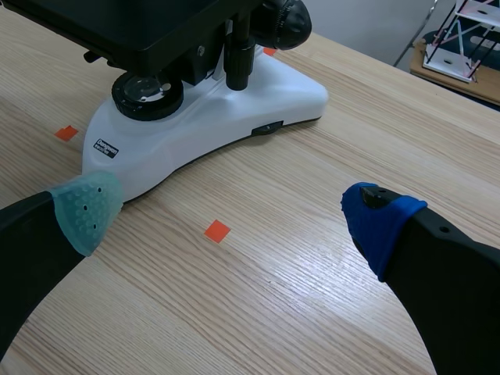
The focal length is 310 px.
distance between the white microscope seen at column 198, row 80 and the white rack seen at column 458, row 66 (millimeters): 1016
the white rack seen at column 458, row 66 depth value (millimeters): 971
